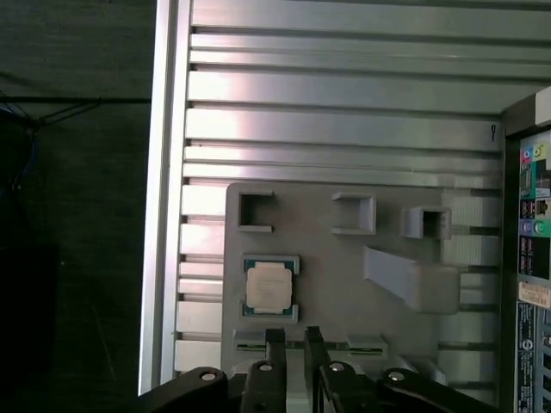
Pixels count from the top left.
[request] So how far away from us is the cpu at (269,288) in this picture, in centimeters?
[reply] About 32.7 cm
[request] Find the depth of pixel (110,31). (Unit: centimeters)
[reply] About 124.3 cm
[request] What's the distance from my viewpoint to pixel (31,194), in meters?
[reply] About 1.208 m
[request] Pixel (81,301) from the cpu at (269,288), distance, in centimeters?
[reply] About 111.5 cm
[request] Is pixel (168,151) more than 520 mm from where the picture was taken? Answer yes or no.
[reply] No
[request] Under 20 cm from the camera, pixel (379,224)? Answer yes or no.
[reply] No
